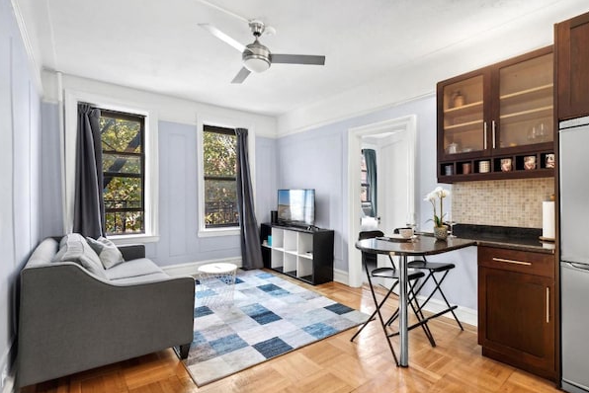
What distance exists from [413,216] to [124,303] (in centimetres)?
291

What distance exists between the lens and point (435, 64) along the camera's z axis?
335 cm

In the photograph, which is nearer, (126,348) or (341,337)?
(126,348)

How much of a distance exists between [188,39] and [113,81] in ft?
5.91

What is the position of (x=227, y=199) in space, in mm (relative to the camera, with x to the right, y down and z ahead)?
(-1163, 64, 5474)

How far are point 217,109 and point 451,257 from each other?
4.12 metres

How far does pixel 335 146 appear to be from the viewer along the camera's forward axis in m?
4.63

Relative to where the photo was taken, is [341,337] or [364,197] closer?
[341,337]

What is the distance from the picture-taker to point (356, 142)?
4346 mm

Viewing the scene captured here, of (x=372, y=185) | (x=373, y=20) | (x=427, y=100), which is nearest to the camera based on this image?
(x=373, y=20)

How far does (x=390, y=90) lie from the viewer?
381 centimetres

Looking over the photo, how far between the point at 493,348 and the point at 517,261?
0.70 m

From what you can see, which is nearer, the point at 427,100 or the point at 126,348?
the point at 126,348

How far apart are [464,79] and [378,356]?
2.52 metres

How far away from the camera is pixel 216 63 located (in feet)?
11.7

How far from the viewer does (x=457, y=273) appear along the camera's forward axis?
3156 millimetres

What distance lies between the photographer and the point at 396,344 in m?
2.60

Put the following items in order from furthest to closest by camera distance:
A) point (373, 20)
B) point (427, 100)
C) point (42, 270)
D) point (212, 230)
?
1. point (212, 230)
2. point (427, 100)
3. point (373, 20)
4. point (42, 270)

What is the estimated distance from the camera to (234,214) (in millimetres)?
5529

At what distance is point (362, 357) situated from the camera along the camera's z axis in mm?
2408

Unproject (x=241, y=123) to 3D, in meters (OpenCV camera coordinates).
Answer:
(-0.91, -1.26, 5.44)

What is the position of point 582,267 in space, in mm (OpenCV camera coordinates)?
(1783, 438, 1859)

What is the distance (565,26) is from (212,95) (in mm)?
4023
